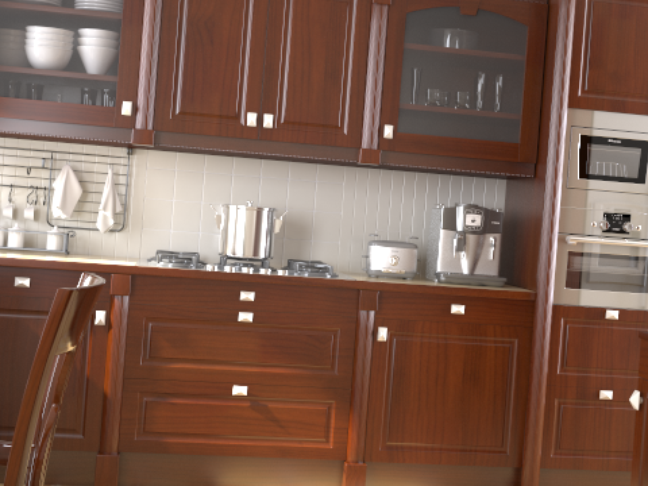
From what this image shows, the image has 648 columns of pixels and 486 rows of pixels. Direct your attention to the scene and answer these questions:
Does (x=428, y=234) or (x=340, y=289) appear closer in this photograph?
(x=340, y=289)

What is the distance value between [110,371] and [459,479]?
1.37m

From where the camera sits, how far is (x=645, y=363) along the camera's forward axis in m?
3.14

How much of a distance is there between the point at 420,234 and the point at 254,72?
1.06 meters

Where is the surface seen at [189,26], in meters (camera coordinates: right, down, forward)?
(-0.50, -0.81, 4.49)

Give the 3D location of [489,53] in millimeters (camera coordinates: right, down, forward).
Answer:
(647, -742, 4623)

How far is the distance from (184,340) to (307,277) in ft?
1.65

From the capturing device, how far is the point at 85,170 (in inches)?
194

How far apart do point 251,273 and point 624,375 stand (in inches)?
59.4

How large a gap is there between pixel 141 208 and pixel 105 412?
0.95m

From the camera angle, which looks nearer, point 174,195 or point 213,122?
point 213,122

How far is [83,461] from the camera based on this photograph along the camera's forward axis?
4402mm

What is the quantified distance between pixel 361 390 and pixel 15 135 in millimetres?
1618

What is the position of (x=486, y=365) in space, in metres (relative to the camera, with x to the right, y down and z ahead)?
(0.62, 0.47, 4.54)

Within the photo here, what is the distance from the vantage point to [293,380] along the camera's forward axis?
4454 millimetres

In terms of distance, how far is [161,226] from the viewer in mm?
4959

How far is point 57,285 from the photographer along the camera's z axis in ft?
14.3

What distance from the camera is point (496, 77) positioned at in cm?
463

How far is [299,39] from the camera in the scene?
179 inches

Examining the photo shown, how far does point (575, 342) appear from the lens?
4.57 m

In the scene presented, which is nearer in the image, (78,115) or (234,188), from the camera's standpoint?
(78,115)
